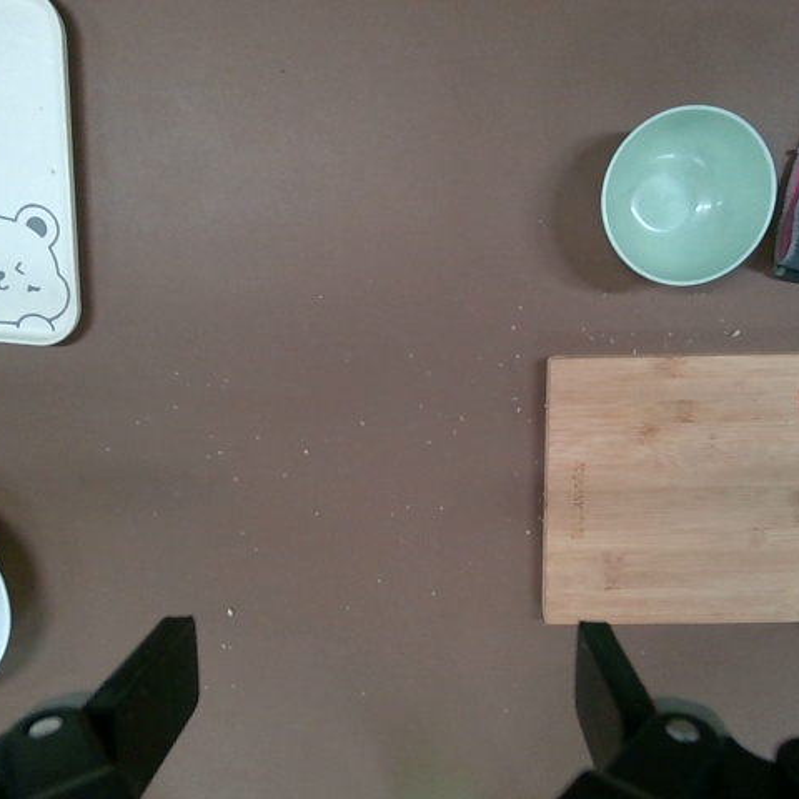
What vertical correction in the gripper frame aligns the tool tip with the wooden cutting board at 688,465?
34 mm down
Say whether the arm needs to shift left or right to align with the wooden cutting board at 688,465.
Right
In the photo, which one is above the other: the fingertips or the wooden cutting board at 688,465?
The wooden cutting board at 688,465
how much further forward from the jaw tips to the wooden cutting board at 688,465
359 mm
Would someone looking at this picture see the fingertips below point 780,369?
Yes
